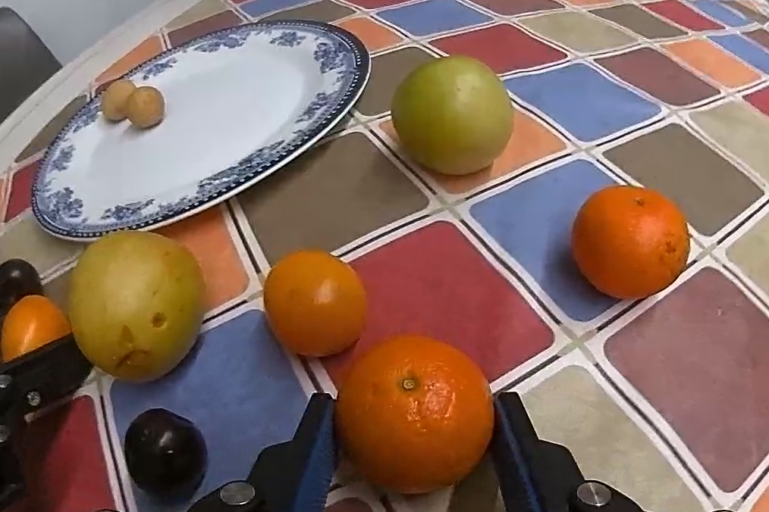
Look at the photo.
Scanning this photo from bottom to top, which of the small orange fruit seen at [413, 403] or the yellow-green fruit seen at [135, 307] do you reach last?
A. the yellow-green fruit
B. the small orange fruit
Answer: A
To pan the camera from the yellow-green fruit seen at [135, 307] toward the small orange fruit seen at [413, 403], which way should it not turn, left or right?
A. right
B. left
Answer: B
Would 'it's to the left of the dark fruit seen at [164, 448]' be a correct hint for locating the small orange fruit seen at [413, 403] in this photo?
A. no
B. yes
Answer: A
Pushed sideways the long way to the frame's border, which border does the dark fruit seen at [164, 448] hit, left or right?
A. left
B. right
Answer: B
